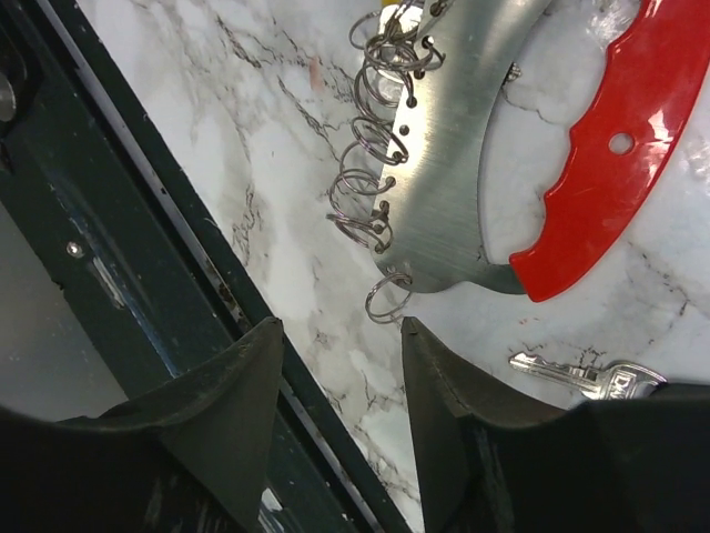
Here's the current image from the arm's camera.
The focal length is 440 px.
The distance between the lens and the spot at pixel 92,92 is 0.246 m.
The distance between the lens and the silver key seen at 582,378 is 0.163 m.
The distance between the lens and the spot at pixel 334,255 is 0.199 m.
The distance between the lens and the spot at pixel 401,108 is 0.161 m.
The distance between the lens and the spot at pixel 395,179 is 0.172 m.
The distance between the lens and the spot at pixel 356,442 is 0.226 m.
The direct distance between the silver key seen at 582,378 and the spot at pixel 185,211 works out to 0.209 m.
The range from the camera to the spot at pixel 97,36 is 0.227 m.
